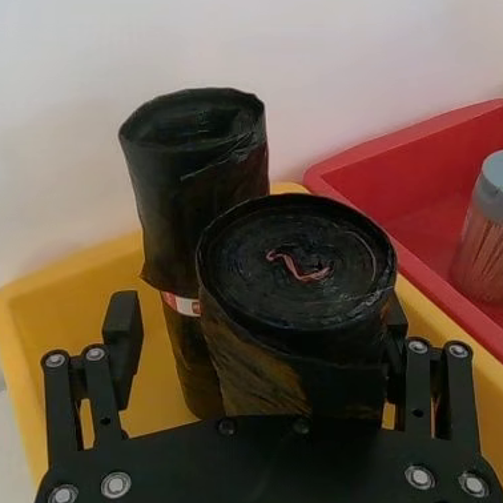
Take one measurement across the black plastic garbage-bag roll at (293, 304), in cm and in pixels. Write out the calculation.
Real span ≈ 4.0 cm
Endpoints: (202, 301), (386, 309)
Span in the image = √((386 - 202)² + (309 - 301)²) = 184 px
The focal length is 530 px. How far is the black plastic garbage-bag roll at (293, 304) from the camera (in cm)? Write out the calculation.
Depth = focal length · real span / span in the image = 530 · 4.0 / 184 = 11.5 cm
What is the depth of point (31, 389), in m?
0.212
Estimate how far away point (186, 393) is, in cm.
25.5
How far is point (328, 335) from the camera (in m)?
0.106
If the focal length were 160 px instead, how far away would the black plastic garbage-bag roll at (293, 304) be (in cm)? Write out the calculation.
Depth = focal length · real span / span in the image = 160 · 4.0 / 184 = 3.5 cm
